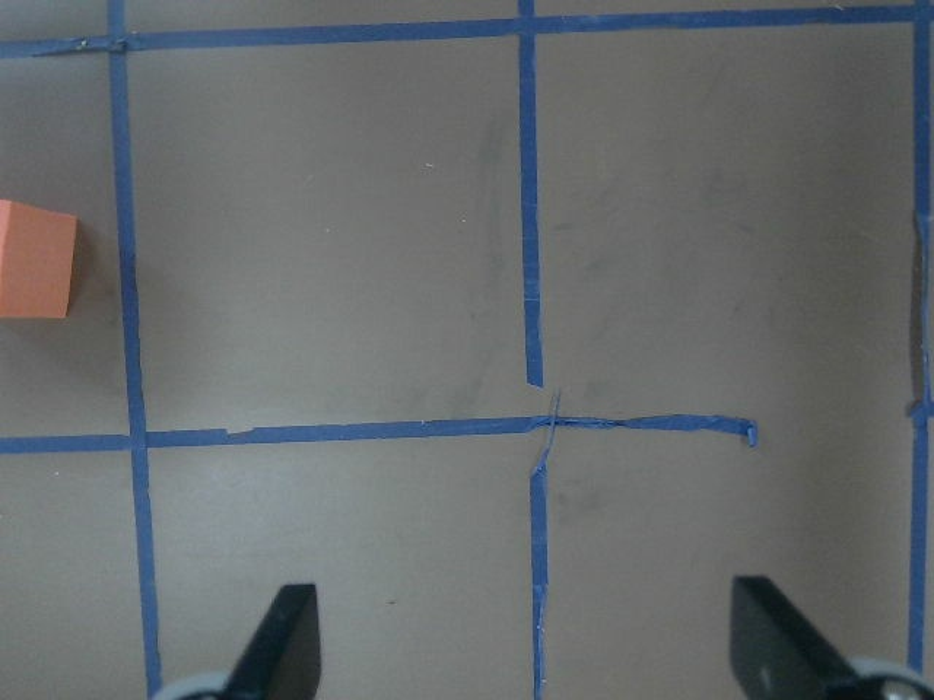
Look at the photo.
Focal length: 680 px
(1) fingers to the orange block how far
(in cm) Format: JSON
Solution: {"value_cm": 35.1}
